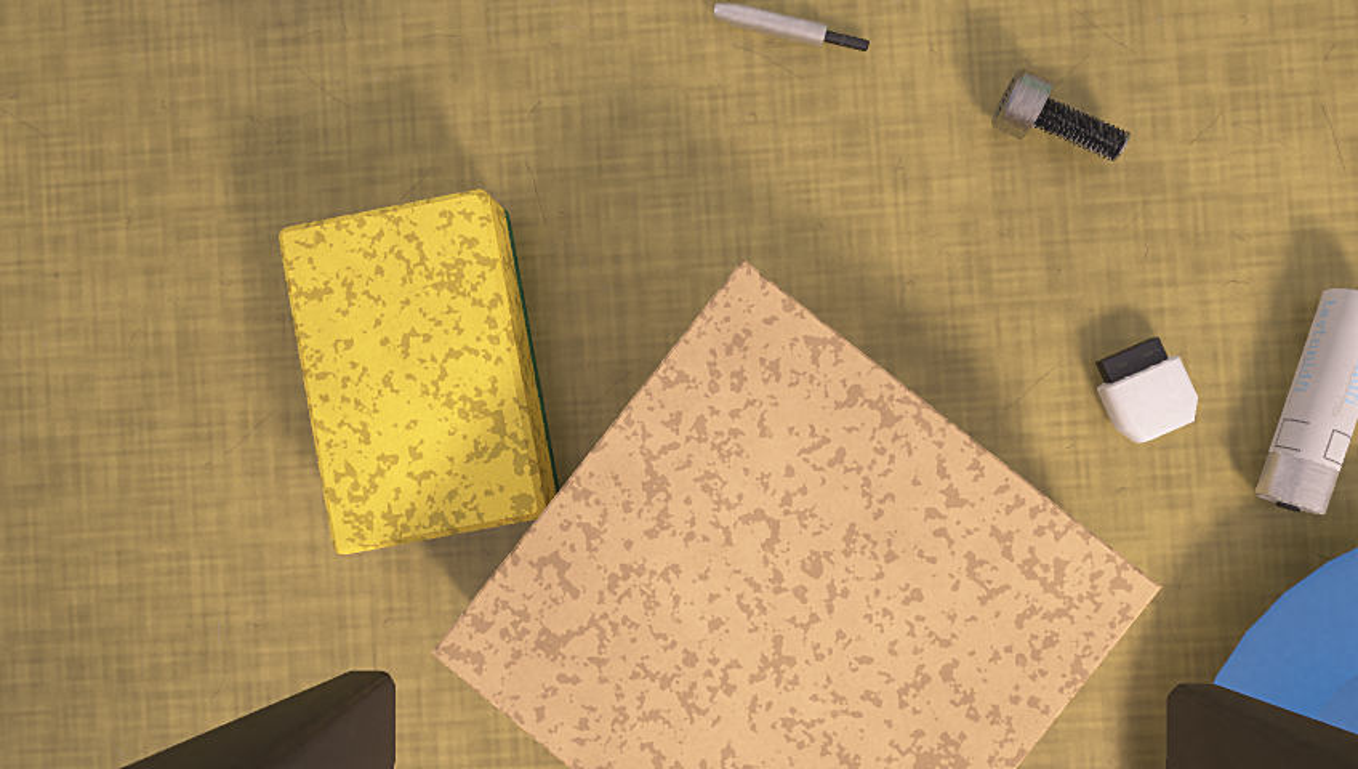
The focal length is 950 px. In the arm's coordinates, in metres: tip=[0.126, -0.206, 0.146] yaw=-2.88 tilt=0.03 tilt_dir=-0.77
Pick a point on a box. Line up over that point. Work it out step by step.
Box: pixel (791, 574)
Spot straight below the gripper: (750, 582)
Error right in the picture ≈ 0.010 m
Error up in the picture ≈ 0.003 m
Picture right, in the arm's axes = (cos(yaw), sin(yaw)) = (cos(-2.88), sin(-2.88)) = (-0.966, -0.259)
Picture up, in the arm's axes = (-sin(yaw), cos(yaw)) = (0.259, -0.966)
Move = error right · picture right + error up · picture up = 0.010 · (-0.966, -0.259) + 0.003 · (0.259, -0.966) = (-0.009, -0.005) m
Goal = tip + move = (0.126, -0.206) + (-0.009, -0.005) = (0.117, -0.211) m
Length of the move = √((-0.009)² + (-0.005)²) = 0.010 m
Lined up before the move (within 0.02 m)? 0.010 < 0.02, so yes
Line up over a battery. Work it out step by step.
Battery: pixel (1317, 410)
Spot straight below the gripper: (750, 582)
Error right in the picture ≈ 0.164 m
Error up in the picture ≈ 0.046 m
Picture right, in the arm's axes = (cos(yaw), sin(yaw)) = (cos(-2.88), sin(-2.88)) = (-0.966, -0.259)
Picture up, in the arm's axes = (-sin(yaw), cos(yaw)) = (0.259, -0.966)
Move = error right · picture right + error up · picture up = 0.164 · (-0.966, -0.259) + 0.046 · (0.259, -0.966) = (-0.147, -0.087) m
Goal = tip + move = (0.126, -0.206) + (-0.147, -0.087) = (-0.021, -0.293) m
Length of the move = √((-0.147)² + (-0.087)²) = 0.171 m
Lined up before the move (within 0.02 m)? 0.171 ≥ 0.02, so no
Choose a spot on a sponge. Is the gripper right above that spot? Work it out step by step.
Sponge: pixel (418, 370)
Spot straight below the gripper: (750, 582)
Error right in the picture ≈ -0.095 m
Error up in the picture ≈ 0.056 m
Picture right, in the arm's axes = (cos(yaw), sin(yaw)) = (cos(-2.88), sin(-2.88)) = (-0.966, -0.259)
Picture up, in the arm's axes = (-sin(yaw), cos(yaw)) = (0.259, -0.966)
Move = error right · picture right + error up · picture up = -0.095 · (-0.966, -0.259) + 0.056 · (0.259, -0.966) = (0.106, -0.029) m
Goal = tip + move = (0.126, -0.206) + (0.106, -0.029) = (0.232, -0.235) m
Length of the move = √(0.106² + (-0.029)²) = 0.110 m
Lined up (within 0.02 m)? 0.110 ≥ 0.02, so no
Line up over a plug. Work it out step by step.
Plug: pixel (1145, 391)
Spot straight below the gripper: (750, 582)
Error right in the picture ≈ 0.119 m
Error up in the picture ≈ 0.052 m
Picture right, in the arm's axes = (cos(yaw), sin(yaw)) = (cos(-2.88), sin(-2.88)) = (-0.966, -0.259)
Picture up, in the arm's axes = (-sin(yaw), cos(yaw)) = (0.259, -0.966)
Move = error right · picture right + error up · picture up = 0.119 · (-0.966, -0.259) + 0.052 · (0.259, -0.966) = (-0.101, -0.081) m
Goal = tip + move = (0.126, -0.206) + (-0.101, -0.081) = (0.025, -0.287) m
Length of the move = √((-0.101)² + (-0.081)²) = 0.129 m
Lined up before the move (within 0.02 m)? 0.129 ≥ 0.02, so no
